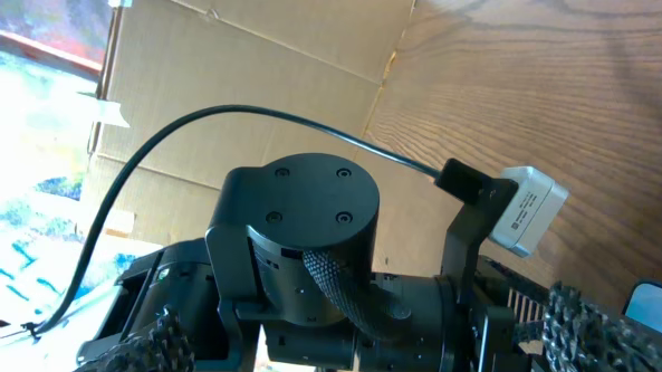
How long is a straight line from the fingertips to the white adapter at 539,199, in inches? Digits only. 4.9
